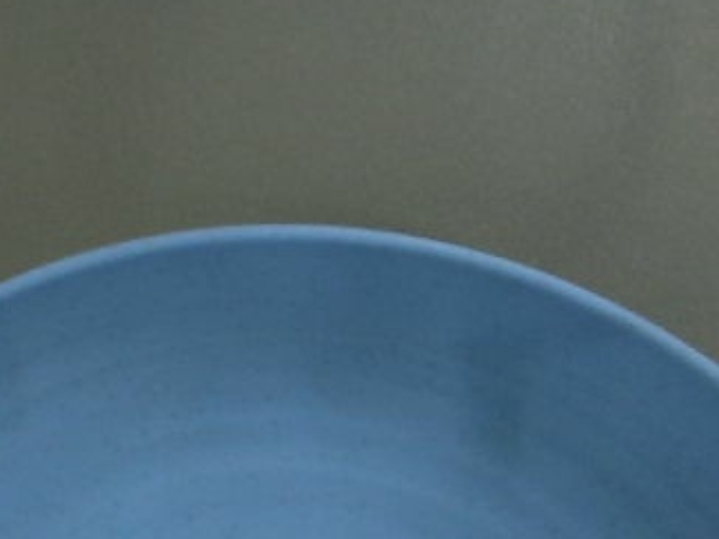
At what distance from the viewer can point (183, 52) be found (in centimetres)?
19.8

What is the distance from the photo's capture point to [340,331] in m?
0.171

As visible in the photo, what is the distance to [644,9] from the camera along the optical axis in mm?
206

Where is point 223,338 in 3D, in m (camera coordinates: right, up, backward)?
(-0.023, -0.011, -0.170)

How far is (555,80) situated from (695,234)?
3.8 cm

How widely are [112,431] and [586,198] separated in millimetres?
97

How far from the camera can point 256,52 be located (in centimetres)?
19.9

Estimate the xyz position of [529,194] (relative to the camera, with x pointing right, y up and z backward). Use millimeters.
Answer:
(31, 14, -198)

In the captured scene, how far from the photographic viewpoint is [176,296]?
16.4 centimetres

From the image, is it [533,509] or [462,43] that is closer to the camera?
[533,509]

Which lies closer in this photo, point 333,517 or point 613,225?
point 333,517

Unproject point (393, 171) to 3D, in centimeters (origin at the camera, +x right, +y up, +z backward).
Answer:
(0.6, 1.8, -19.7)

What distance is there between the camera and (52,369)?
0.163 metres

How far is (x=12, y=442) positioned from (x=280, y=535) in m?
0.049

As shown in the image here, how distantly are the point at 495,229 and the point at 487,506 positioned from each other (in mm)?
51

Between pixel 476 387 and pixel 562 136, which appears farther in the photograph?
pixel 562 136

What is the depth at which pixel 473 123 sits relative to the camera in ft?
0.654

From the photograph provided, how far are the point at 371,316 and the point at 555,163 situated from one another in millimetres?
53

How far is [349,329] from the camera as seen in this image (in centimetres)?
17.1

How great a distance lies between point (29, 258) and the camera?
0.189m

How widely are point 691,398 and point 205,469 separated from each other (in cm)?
8.0
